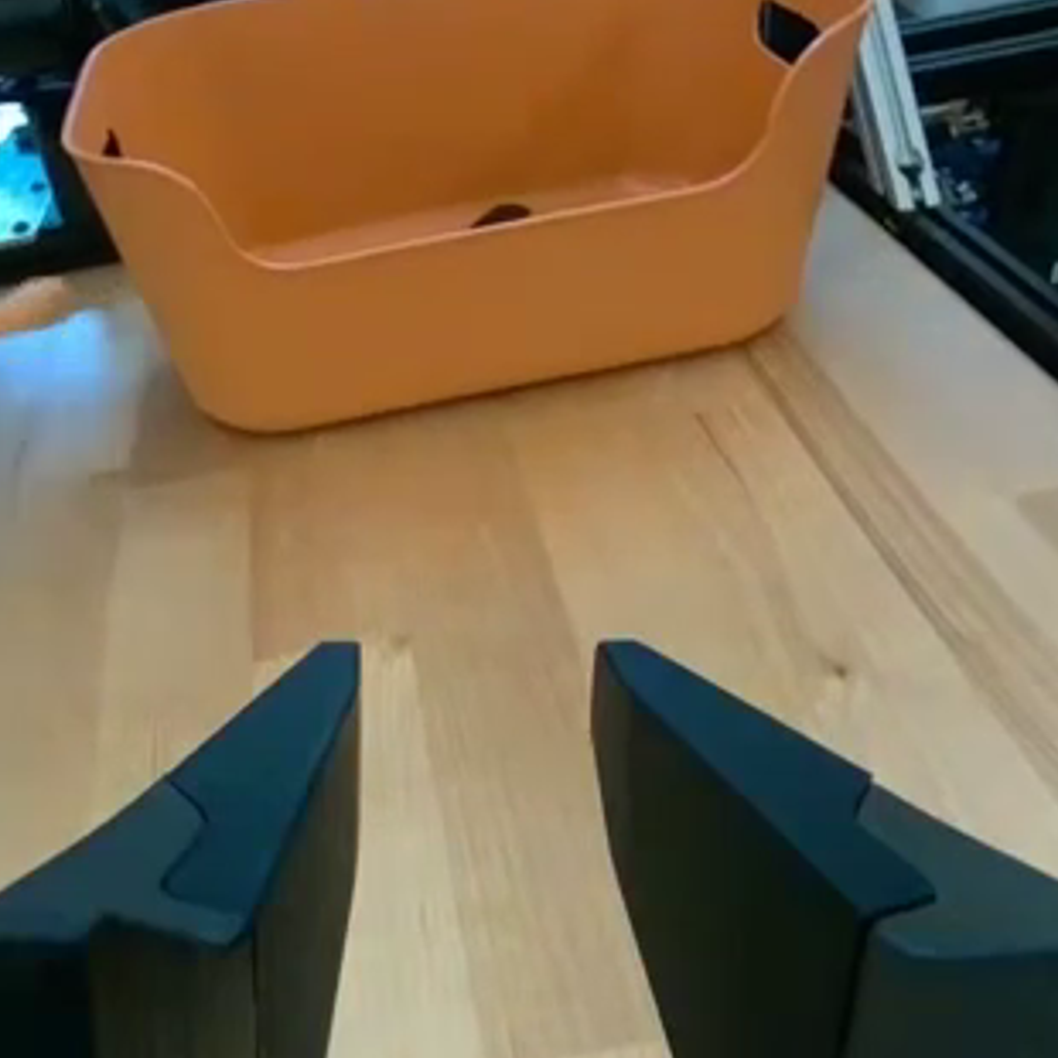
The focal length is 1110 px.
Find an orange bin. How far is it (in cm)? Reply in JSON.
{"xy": [455, 162], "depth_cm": 52.1}
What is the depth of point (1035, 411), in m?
0.364
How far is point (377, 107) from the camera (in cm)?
50.2
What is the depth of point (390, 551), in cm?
36.0
